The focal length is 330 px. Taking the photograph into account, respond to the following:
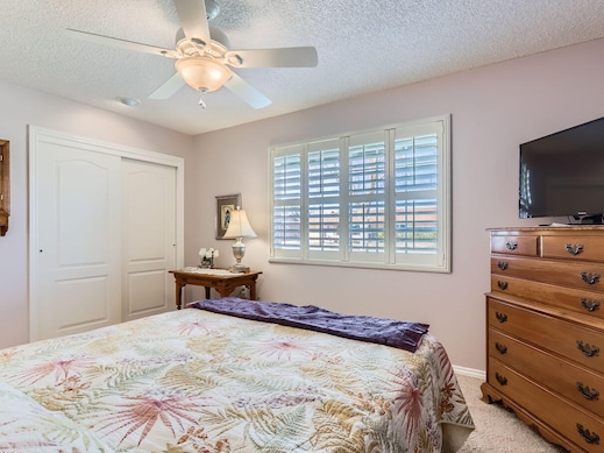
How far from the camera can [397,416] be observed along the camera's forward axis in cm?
105

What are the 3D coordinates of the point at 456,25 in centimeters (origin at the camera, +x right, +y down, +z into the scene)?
(98, -127, 211)

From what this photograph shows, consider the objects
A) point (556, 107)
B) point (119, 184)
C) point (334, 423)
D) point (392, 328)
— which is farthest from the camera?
point (119, 184)

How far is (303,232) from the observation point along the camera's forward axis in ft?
11.9

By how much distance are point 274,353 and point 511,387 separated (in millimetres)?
1626

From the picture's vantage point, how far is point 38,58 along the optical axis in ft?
8.56

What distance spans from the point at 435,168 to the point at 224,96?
208 centimetres

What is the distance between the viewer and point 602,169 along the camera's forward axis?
1.83m

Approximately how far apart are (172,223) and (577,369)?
420 centimetres

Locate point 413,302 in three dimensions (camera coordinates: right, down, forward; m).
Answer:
(1.00, 0.68, 2.94)

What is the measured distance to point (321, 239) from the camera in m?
3.49

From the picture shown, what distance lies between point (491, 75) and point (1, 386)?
3270mm

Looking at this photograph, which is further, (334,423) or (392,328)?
(392,328)

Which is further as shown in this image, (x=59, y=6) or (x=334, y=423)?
(x=59, y=6)

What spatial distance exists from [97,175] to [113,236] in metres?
0.68

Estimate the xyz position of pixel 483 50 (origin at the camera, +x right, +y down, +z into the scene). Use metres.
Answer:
(1.32, -1.27, 2.42)

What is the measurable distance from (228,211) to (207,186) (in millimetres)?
529

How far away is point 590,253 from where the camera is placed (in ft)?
5.26

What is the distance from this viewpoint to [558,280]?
5.80 feet

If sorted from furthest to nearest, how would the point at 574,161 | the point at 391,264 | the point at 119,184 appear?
1. the point at 119,184
2. the point at 391,264
3. the point at 574,161

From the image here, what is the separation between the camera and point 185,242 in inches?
180

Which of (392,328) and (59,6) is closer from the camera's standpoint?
(392,328)

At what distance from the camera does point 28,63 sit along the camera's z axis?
2.68 metres
